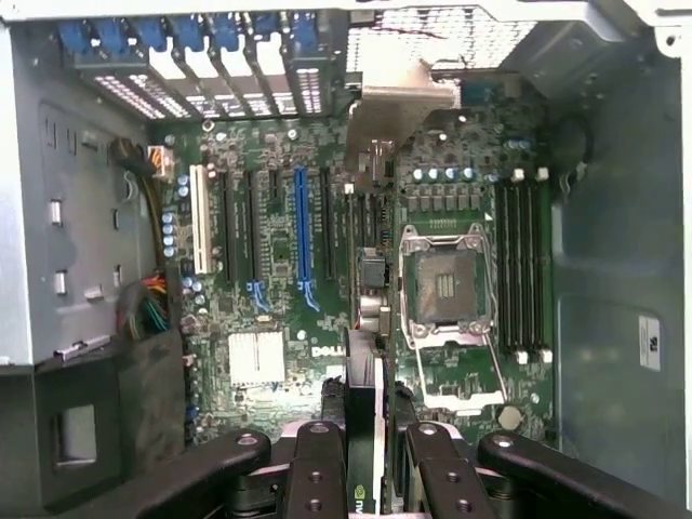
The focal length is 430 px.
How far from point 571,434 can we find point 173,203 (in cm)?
37.1

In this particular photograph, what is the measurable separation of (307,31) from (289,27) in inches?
0.51

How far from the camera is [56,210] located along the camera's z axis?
22.8cm

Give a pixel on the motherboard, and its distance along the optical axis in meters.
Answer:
[282, 249], 0.351 meters

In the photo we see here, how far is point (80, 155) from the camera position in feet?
0.83

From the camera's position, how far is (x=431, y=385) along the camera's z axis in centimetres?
35.7

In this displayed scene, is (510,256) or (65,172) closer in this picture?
(65,172)

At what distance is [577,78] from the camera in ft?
0.88

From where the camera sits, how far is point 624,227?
0.853 feet

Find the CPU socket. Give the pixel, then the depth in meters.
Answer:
(443, 281), 0.353 meters

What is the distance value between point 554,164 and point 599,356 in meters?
0.15

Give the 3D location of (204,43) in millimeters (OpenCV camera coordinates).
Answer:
(-78, -123, 235)

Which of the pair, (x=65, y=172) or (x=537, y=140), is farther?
(x=537, y=140)

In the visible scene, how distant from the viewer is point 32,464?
0.20m

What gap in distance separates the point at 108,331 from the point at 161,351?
0.04 meters

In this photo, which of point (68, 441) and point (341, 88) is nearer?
point (68, 441)

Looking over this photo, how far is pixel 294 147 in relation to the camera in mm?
349

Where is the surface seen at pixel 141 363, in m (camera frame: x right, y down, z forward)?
(-0.128, 0.062, 0.265)

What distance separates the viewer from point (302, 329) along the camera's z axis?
1.158 feet
